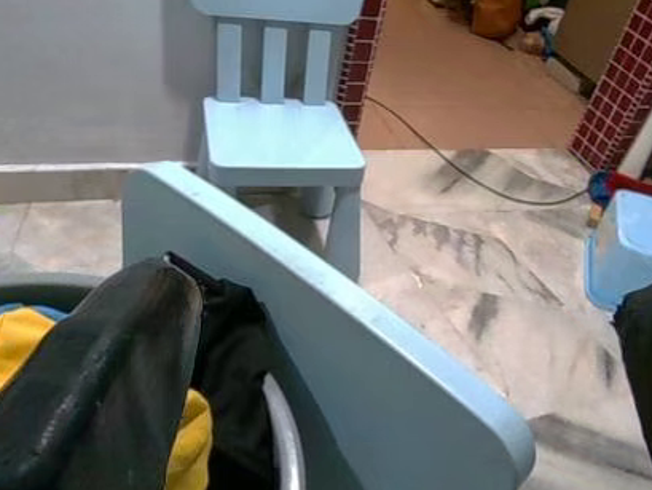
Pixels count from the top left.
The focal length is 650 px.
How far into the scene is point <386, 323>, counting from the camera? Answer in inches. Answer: 16.2in
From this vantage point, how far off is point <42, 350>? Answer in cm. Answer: 7.4cm
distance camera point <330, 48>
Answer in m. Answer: 1.352m
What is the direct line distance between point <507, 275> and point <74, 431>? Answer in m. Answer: 1.487m
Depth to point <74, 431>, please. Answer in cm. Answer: 6.1cm
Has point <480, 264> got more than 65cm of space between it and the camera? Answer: yes
